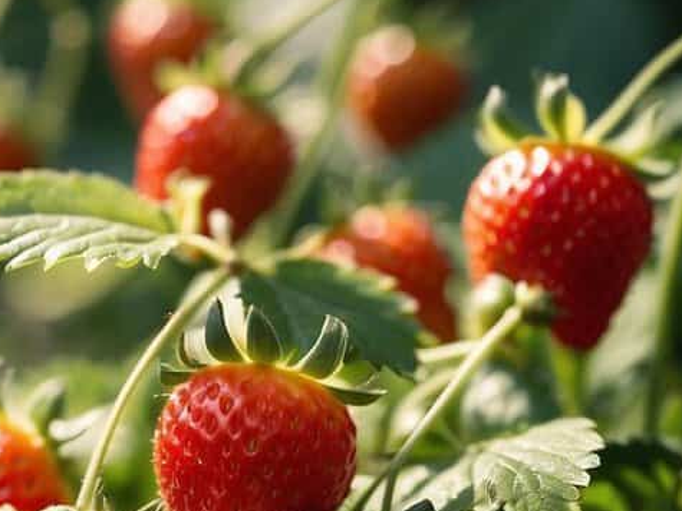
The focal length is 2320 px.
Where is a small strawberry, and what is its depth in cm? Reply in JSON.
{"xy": [250, 452], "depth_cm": 30.4}
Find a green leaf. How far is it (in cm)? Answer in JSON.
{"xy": [59, 221], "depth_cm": 32.6}
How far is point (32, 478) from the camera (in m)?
0.345
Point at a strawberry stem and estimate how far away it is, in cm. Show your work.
Location: (138, 376)
Endpoints: (76, 505), (218, 267)
Apparent span = sqrt((218 - 76)^2 + (505 - 267)^2) = 277 px
Physical span ≈ 3.8 cm
Distance from the camera = focal length * physical span / apparent span = 2320 * 3.8 / 277 = 31.8 cm
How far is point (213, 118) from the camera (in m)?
0.377
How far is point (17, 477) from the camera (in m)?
0.344
